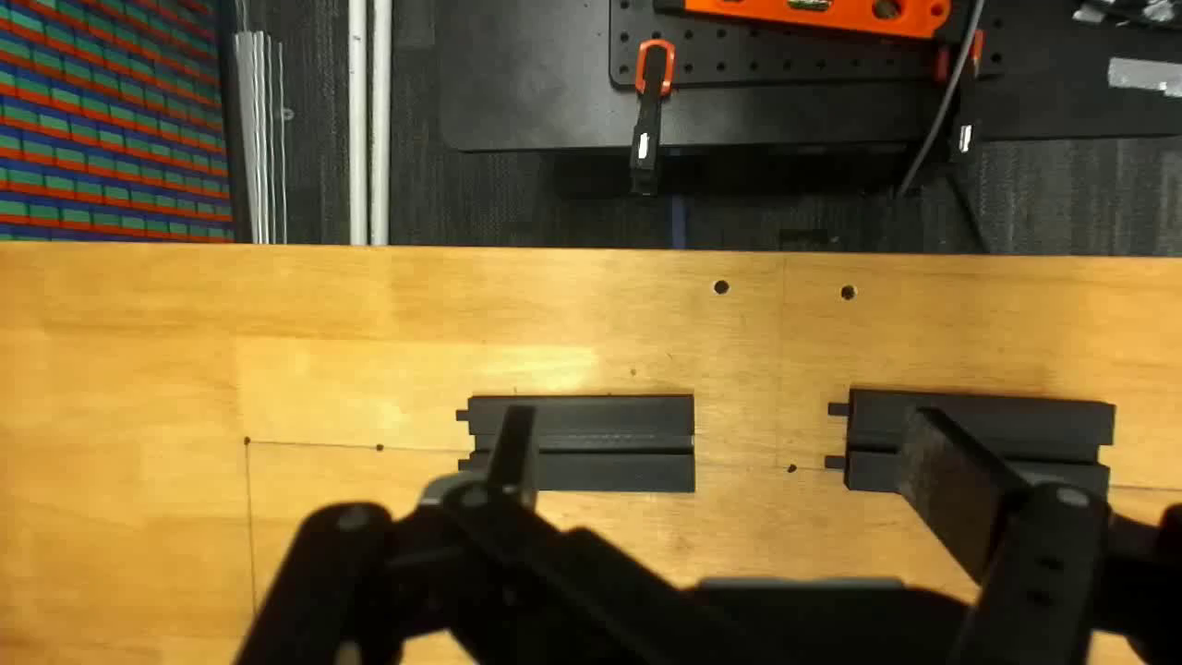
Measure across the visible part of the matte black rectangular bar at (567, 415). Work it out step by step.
Real size: about 16.5 cm
Edge pixels: (457, 416), (693, 415)
Size in the image = sqrt((693 - 457)^2 + (416 - 415)^2) = 236 px
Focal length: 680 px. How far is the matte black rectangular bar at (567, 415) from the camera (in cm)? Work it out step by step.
Depth = focal length * real size / size in the image = 680 * 16.5 / 236 = 47.5 cm
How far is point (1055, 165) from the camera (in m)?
1.24
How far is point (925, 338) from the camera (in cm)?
43.3
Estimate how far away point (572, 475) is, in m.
0.46
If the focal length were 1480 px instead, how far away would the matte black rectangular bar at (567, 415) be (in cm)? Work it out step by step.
Depth = focal length * real size / size in the image = 1480 * 16.5 / 236 = 103.5 cm
